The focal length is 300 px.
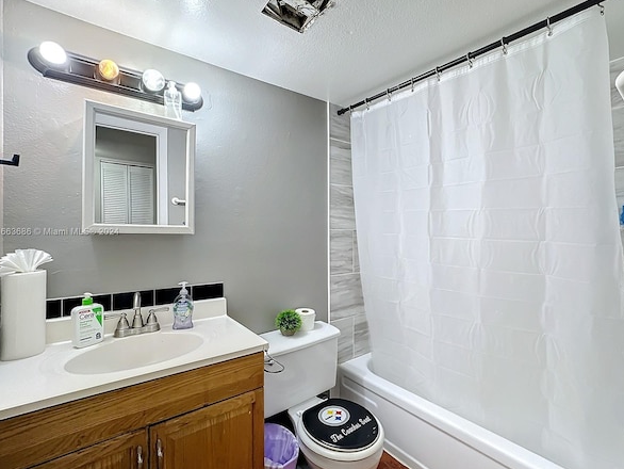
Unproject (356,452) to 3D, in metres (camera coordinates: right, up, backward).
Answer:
(0.19, -0.91, -1.27)

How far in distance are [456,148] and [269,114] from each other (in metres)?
1.03

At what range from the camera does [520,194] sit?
1.24 m

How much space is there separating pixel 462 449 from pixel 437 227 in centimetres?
103

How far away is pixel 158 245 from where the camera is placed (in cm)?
143

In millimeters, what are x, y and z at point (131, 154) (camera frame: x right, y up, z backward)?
(-780, 349, -1353)

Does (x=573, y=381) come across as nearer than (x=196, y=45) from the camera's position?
Yes

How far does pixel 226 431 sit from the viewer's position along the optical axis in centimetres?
111

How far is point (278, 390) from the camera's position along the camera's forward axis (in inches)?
59.4

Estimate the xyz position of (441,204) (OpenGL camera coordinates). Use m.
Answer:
(0.66, 0.15, -1.52)

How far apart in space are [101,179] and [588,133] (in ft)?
6.16

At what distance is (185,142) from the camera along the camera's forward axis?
4.78 feet

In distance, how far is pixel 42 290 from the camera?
1.10 meters

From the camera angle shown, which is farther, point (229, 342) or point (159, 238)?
point (159, 238)

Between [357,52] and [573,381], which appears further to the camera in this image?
[357,52]

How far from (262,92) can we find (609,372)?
1.99 meters

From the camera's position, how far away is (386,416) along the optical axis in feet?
5.65

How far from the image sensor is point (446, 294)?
4.95 feet

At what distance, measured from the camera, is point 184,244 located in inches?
58.9

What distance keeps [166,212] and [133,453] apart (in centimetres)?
90

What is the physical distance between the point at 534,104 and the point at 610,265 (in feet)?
2.19
